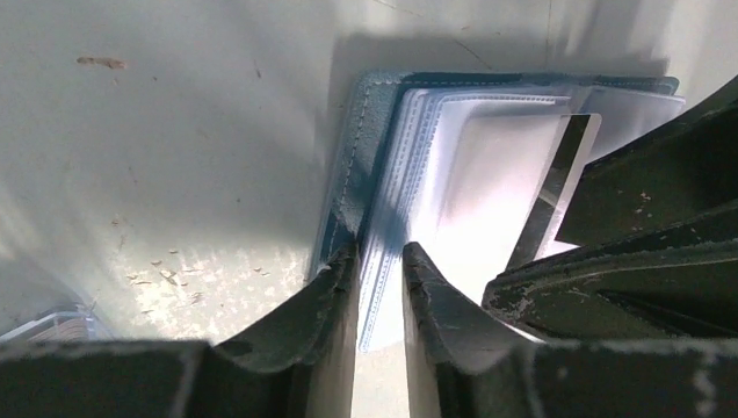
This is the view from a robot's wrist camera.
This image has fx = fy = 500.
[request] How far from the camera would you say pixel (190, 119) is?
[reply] roughly 4.2 inches
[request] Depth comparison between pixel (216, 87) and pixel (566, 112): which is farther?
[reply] pixel (566, 112)
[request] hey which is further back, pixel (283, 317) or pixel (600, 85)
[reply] pixel (600, 85)
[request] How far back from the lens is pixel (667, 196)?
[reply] roughly 6.4 inches
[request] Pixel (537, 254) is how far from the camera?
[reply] roughly 7.3 inches
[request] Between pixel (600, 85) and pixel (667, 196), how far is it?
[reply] roughly 1.7 inches
